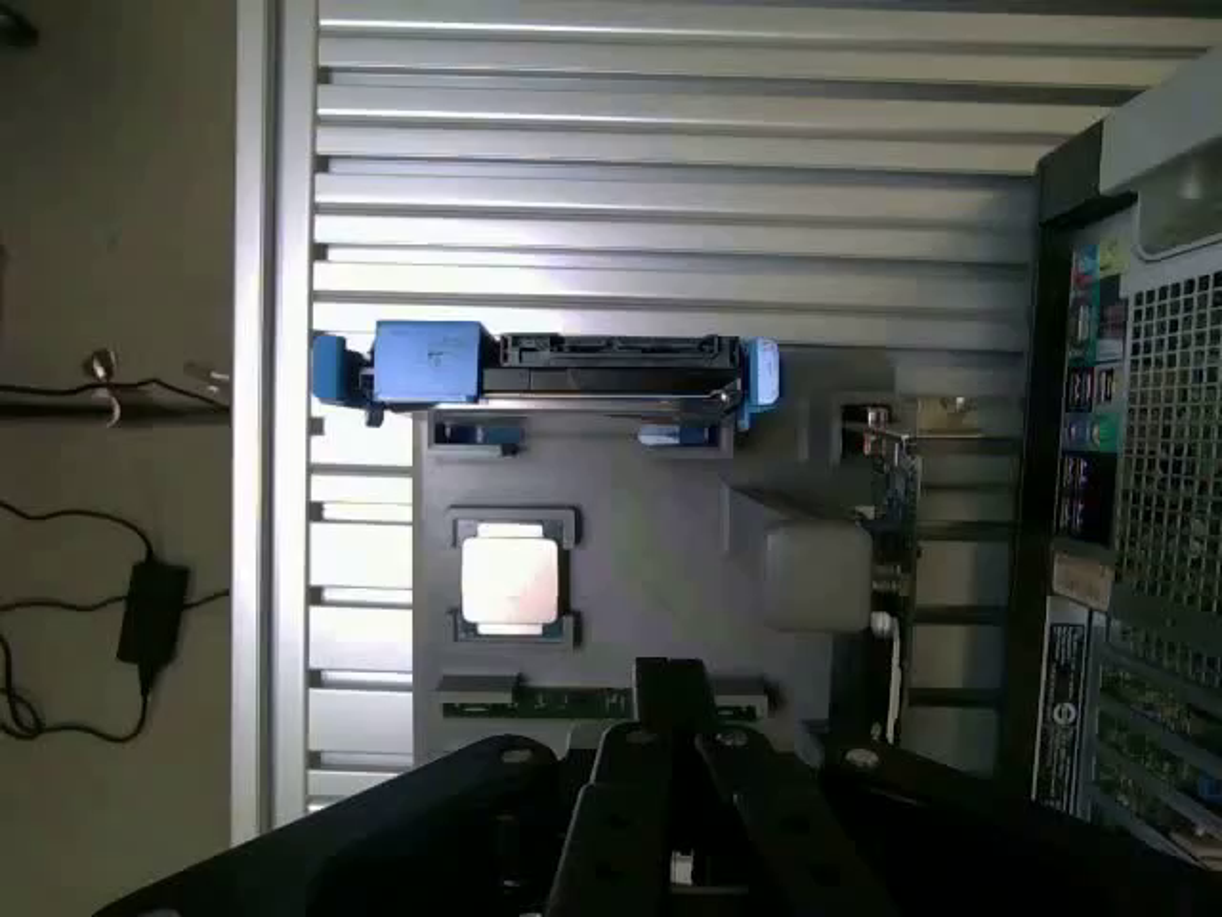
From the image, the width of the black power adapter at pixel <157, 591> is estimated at 3.7 in.
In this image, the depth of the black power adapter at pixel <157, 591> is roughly 47.1 in.
